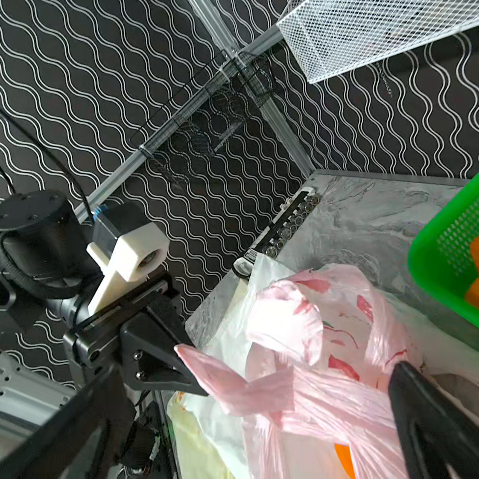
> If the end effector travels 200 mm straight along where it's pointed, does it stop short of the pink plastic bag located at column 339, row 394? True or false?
False.
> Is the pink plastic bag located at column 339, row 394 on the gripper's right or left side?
Right.
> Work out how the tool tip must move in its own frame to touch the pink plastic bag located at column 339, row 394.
Right by 55 mm, down by 108 mm and forward by 68 mm.
